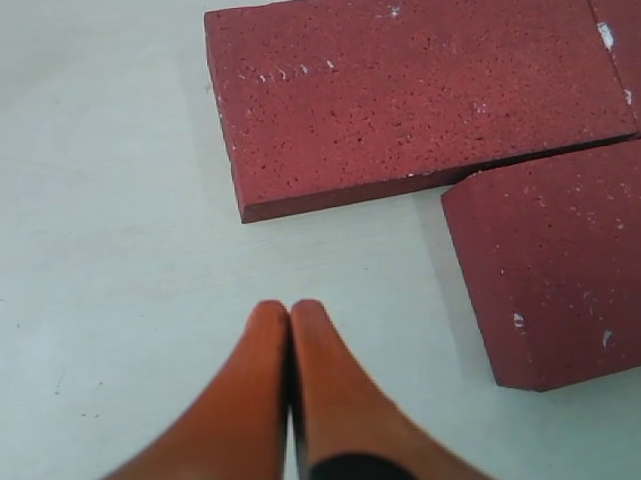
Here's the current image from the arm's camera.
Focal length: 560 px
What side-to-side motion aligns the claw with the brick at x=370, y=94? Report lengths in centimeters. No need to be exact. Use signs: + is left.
-5
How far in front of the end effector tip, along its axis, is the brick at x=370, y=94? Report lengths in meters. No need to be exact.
0.22
